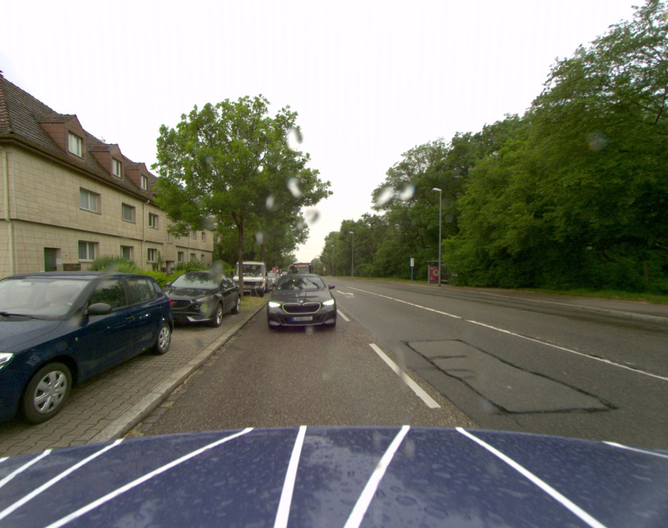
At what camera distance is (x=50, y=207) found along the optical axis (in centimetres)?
1203

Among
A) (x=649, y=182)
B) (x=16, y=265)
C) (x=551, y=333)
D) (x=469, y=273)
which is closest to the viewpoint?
(x=551, y=333)

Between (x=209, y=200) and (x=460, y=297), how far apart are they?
51.8 feet

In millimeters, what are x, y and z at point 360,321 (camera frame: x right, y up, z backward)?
(801, -1873, -9876)

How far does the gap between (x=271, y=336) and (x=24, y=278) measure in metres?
11.1

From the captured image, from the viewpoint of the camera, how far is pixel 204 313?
23.8ft

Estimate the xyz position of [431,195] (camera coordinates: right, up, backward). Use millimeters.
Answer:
(16376, 11721, -54820)

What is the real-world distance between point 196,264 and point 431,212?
3008 centimetres

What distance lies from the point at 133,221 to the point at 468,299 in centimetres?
2146

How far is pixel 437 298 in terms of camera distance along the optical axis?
18091 millimetres

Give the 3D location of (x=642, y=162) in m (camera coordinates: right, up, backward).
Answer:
(12.18, 4.00, -13.65)

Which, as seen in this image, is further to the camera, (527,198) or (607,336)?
(527,198)

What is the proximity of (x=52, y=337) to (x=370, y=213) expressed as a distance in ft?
226

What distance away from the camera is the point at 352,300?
16895 mm

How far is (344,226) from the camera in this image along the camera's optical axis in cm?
7968

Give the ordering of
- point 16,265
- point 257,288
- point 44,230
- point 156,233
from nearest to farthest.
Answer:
point 16,265, point 44,230, point 257,288, point 156,233

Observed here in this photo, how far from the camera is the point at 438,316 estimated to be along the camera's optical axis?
35.3ft

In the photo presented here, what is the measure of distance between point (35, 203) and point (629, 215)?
27531mm

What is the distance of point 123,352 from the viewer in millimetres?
3896

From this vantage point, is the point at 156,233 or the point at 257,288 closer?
the point at 257,288

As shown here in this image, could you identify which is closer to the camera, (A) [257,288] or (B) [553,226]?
(A) [257,288]

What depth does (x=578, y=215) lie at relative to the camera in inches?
673

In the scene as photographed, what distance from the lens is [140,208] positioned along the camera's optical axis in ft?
64.9
